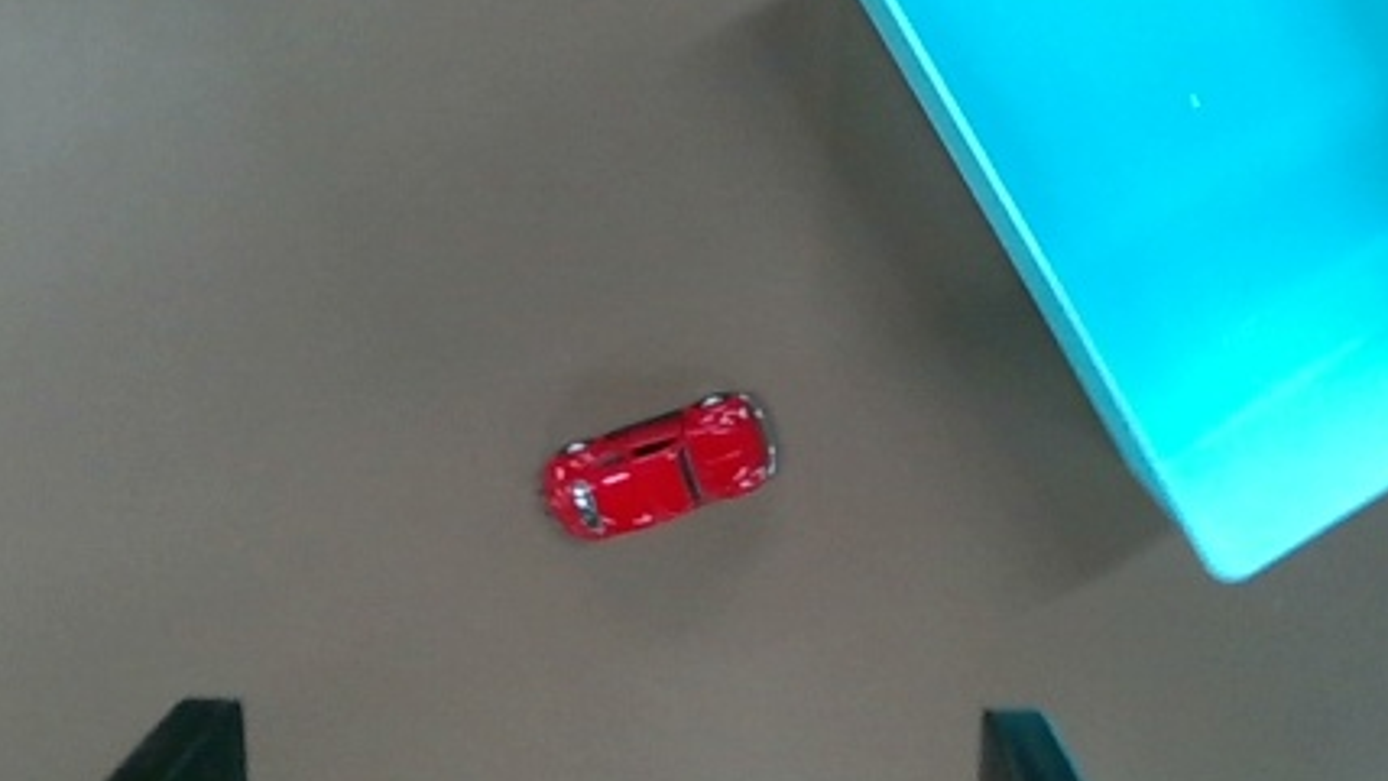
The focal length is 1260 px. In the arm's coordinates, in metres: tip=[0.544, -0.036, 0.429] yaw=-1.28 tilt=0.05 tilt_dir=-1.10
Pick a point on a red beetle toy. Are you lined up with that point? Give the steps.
Red beetle toy: at (617, 484)
Spot straight below the gripper: (630, 339)
Offset right in the picture ≈ -0.005 m
Offset up in the picture ≈ -0.053 m
Picture right, in the arm's axes = (cos(yaw), sin(yaw)) = (cos(-1.28), sin(-1.28)) = (0.287, -0.958)
Picture up, in the arm's axes = (-sin(yaw), cos(yaw)) = (0.958, 0.287)
Move = offset right × picture right + offset up × picture up = -0.005 × (0.287, -0.958) + (-0.053) × (0.958, 0.287) = (-0.052, -0.010) m
Goal = tip + move = (0.544, -0.036) + (-0.052, -0.010) = (0.492, -0.046) m
Length of the move = √((-0.052)² + (-0.010)²) = 0.053 m
Lined up (within 0.02 m)? 0.053 ≥ 0.02, so no
